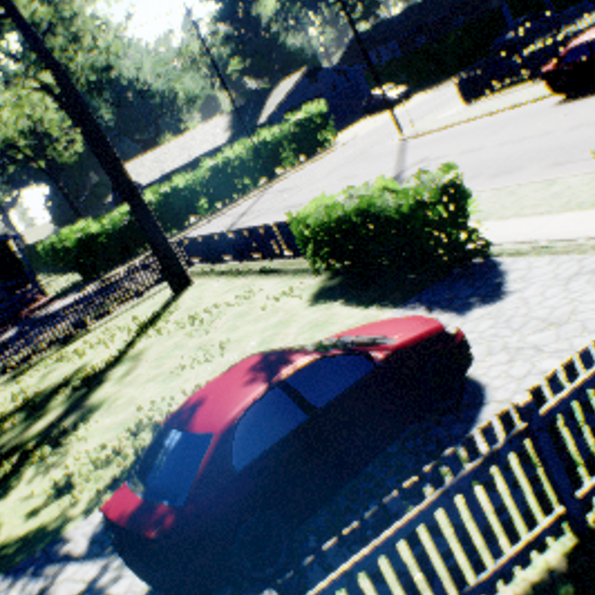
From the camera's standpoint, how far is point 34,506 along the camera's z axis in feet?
39.9

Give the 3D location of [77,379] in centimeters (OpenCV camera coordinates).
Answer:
(-633, 232, 1973)

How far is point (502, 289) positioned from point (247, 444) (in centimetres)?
601

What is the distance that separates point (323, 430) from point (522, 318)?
411 centimetres

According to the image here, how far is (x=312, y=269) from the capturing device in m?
19.0

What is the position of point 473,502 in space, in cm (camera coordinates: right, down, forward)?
(131, 157, 576)

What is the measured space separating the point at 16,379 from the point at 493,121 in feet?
64.4

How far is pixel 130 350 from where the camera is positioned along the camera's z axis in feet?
65.9

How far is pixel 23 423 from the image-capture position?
17.9 metres

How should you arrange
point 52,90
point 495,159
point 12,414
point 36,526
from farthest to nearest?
point 52,90 → point 495,159 → point 12,414 → point 36,526

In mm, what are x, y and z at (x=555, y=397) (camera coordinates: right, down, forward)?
(2034, 799, 6111)

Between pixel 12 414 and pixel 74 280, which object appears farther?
pixel 74 280

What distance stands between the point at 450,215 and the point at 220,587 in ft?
26.8

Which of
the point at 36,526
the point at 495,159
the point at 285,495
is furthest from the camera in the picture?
the point at 495,159

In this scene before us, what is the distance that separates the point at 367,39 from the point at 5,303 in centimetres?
4522

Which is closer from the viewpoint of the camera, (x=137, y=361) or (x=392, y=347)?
(x=392, y=347)

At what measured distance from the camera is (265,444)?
7.49 meters

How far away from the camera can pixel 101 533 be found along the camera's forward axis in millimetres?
10013

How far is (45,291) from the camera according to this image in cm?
4786

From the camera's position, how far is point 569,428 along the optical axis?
620 centimetres

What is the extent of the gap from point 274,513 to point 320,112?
4484 cm

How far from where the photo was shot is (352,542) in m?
5.28

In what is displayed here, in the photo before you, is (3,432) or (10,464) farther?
(3,432)
